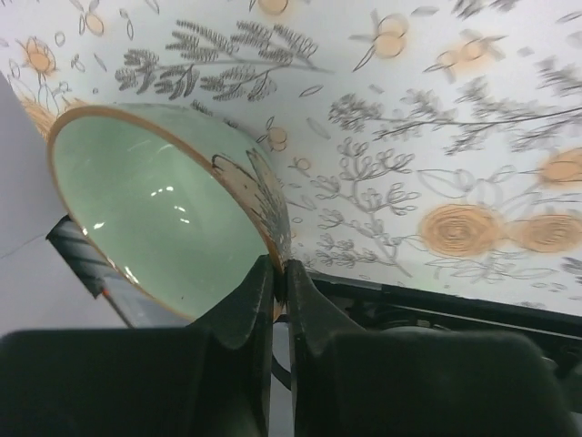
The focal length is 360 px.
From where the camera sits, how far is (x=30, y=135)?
262 mm

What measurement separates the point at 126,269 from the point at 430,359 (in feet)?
0.629

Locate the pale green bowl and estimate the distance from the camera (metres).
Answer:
(155, 209), 0.194 metres

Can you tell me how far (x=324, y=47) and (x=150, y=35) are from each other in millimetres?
81

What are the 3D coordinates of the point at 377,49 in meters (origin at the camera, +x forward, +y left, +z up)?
(0.138, -0.037, 0.067)

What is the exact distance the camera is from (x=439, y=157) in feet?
0.532

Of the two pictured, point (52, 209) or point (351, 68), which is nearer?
point (351, 68)

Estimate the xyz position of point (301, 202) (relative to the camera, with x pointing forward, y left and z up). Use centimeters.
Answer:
(20.6, -1.0, 1.1)

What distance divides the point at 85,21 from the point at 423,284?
0.233 meters

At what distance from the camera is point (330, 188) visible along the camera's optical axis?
19.3 cm

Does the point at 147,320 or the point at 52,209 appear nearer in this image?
the point at 52,209

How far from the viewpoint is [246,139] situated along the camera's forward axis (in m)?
0.164

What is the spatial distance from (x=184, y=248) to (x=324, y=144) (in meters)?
0.097

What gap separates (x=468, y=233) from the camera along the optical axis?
0.613 ft

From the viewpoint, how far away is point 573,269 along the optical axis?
0.183 m

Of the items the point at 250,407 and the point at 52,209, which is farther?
the point at 52,209

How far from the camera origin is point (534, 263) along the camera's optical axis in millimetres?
188

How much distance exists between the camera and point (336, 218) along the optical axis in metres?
0.207
